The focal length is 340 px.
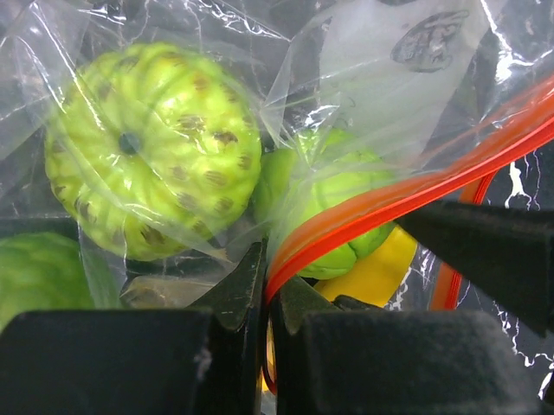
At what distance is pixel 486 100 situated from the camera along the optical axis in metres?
0.202

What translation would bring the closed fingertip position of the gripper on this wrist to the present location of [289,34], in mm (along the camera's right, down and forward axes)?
(12, -113, 31)

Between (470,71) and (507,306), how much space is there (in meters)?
0.150

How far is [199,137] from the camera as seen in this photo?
0.383 feet

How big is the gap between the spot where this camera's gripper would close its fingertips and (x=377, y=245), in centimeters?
5.2

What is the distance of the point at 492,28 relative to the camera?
0.206 m

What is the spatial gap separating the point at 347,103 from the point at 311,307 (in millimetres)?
137

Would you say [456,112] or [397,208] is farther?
[456,112]

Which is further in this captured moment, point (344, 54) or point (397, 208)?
point (344, 54)

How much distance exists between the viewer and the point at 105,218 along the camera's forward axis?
0.129 metres

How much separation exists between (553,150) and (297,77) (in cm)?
19.6

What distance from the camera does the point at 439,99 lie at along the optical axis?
0.663 feet

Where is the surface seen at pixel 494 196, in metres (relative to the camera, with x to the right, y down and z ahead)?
(0.155, -0.009, 0.232)

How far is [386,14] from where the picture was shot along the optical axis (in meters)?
0.190

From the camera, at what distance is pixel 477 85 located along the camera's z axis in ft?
0.675

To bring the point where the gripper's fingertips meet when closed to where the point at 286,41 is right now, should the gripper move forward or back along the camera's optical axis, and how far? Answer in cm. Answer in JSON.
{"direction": "forward", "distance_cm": 3.1}

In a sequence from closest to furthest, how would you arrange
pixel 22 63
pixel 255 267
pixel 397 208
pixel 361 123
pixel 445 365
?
1. pixel 445 365
2. pixel 397 208
3. pixel 255 267
4. pixel 22 63
5. pixel 361 123

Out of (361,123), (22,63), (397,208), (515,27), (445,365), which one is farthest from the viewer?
(515,27)

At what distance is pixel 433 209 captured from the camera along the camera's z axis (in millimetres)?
122

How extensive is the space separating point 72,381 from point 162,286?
157 millimetres

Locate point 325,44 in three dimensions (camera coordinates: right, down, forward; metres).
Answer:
(0.030, -0.091, 0.185)

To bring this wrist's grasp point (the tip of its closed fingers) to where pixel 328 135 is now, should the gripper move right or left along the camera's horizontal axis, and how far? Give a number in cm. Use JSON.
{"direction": "right", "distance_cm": 3.1}

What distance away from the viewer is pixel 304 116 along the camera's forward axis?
0.182 meters

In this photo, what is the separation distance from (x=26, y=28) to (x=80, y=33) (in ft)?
0.068

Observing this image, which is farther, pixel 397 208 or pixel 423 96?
pixel 423 96

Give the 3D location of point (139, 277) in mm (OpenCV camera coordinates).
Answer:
(-70, 36, 179)

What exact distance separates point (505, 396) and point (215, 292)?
71mm
